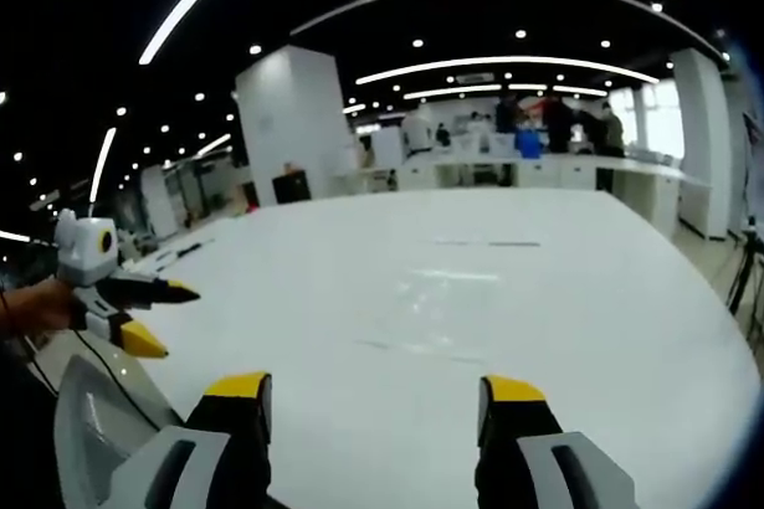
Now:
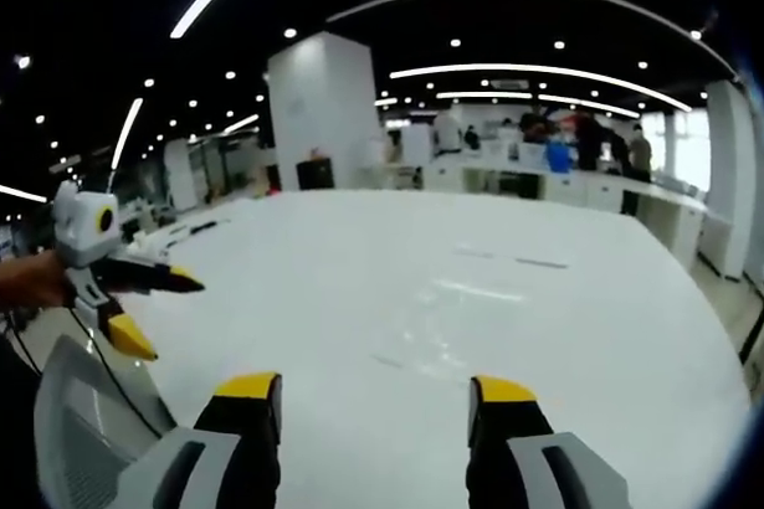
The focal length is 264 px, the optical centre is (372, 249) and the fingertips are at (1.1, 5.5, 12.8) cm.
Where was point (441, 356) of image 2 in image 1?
[428, 338]
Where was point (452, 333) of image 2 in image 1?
[437, 316]
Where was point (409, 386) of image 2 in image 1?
[400, 367]
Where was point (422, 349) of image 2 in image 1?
[409, 333]
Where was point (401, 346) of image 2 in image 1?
[389, 333]
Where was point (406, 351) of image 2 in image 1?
[394, 337]
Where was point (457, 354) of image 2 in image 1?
[443, 334]
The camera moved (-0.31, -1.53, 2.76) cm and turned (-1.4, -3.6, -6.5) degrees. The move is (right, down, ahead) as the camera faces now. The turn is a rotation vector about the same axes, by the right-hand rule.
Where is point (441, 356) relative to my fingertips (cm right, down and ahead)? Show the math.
Match in image 1: (428, 338)
Lens distortion: too large to triangulate
Depth ~ 29.9 cm
Right of the camera ~ 8.6 cm
Down from the camera ~ 13.2 cm
From the fingertips = (right, down, depth) - fingertips = (8.6, 13.2, 29.9) - (1.1, 5.5, 12.8) = (7.5, 7.7, 17.1) cm
Is that point where the fingertips would close? no
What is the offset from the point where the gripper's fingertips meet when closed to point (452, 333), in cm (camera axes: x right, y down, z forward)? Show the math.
Match in image 1: (437, 316)
Lens distortion: too large to triangulate
Depth ~ 33.5 cm
Right of the camera ~ 11.0 cm
Down from the camera ~ 11.4 cm
From the fingertips = (right, down, depth) - fingertips = (11.0, 11.4, 33.5) - (1.1, 5.5, 12.8) = (9.9, 5.9, 20.7) cm
Is that point where the fingertips would close? no
